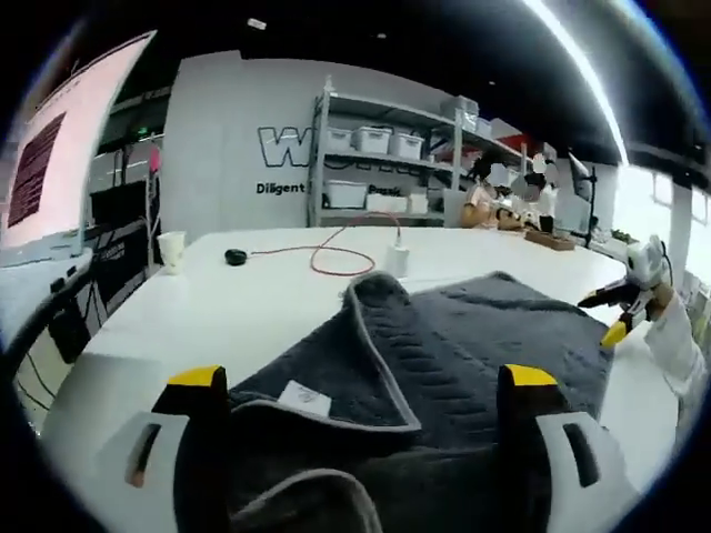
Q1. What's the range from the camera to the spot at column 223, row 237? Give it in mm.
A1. 742

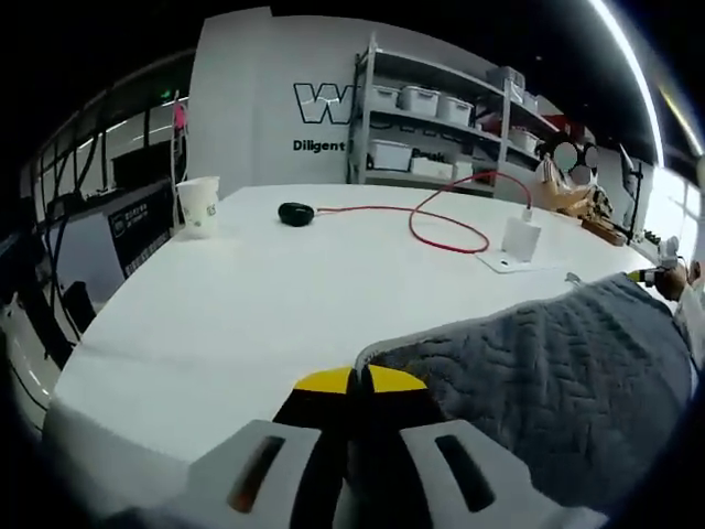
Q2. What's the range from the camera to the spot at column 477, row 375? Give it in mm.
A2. 112

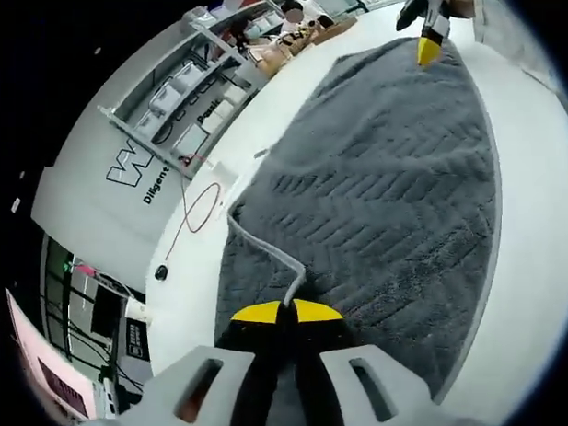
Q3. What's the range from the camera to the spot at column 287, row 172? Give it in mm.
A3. 266

